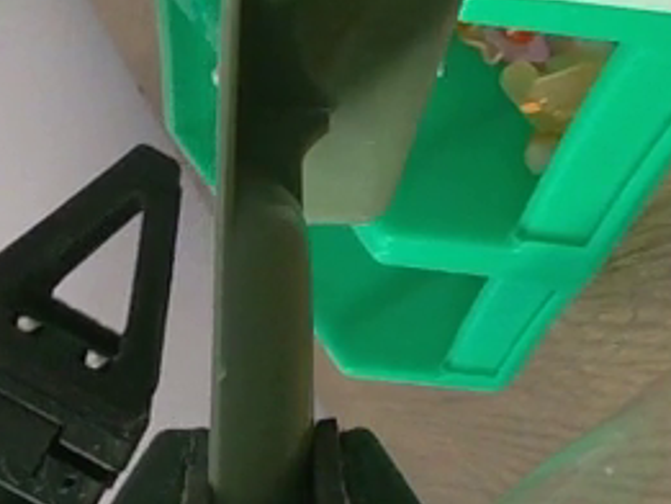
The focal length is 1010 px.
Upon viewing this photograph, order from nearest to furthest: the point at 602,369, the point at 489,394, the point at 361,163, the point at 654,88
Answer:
the point at 361,163
the point at 654,88
the point at 602,369
the point at 489,394

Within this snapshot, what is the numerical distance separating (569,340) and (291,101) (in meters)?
0.332

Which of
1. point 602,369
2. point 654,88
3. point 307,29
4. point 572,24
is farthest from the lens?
point 602,369

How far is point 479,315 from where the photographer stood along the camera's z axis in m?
0.363

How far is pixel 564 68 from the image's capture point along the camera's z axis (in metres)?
0.296

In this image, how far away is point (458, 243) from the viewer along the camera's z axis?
0.305m

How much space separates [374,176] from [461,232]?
18.6cm

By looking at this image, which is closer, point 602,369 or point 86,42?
point 602,369

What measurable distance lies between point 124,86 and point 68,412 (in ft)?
2.040

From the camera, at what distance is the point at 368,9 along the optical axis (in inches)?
3.63

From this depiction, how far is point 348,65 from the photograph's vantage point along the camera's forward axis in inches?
3.92

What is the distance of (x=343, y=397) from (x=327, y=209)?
0.626m

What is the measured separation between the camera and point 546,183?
0.278m

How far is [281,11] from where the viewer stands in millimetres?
91

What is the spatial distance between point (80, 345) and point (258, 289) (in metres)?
0.204

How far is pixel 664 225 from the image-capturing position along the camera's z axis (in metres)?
0.326

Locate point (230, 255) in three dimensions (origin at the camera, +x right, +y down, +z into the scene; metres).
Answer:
(-0.010, 0.000, 0.093)

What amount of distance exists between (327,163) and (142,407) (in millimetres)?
176

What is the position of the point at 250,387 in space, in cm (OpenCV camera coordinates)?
(-0.7, 1.1, 8.5)

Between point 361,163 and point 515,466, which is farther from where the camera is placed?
point 515,466

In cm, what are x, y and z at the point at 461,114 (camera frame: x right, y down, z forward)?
(4.0, -4.4, 32.2)

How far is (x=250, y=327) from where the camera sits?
0.291 ft

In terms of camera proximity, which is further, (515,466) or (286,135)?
(515,466)
